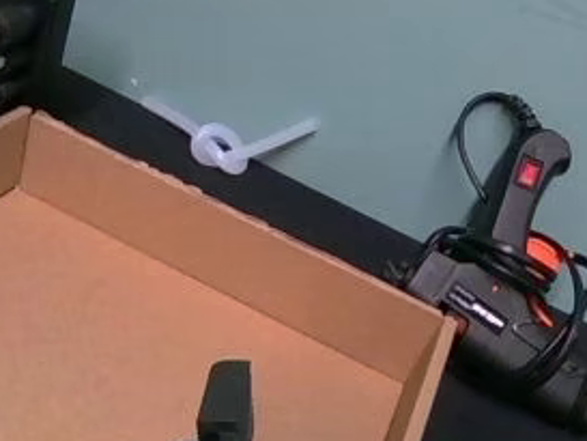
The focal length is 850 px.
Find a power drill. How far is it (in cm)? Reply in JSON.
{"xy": [487, 272], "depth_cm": 36.0}
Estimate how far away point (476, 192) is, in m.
0.425
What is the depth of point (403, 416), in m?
0.302
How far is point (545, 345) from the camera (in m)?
0.353
